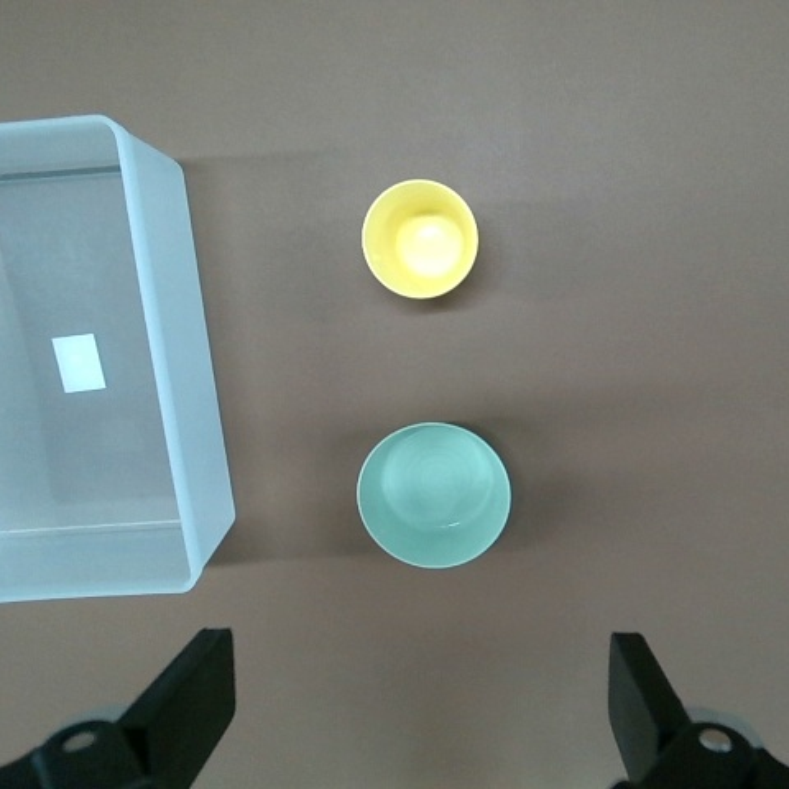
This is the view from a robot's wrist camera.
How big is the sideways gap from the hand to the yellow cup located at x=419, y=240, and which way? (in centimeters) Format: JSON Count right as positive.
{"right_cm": -2.5}
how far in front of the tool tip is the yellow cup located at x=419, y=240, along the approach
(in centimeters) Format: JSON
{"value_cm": 34.4}
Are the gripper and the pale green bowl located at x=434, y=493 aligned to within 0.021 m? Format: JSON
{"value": false}
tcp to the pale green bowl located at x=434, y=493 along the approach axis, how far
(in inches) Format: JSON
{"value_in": 14.8}
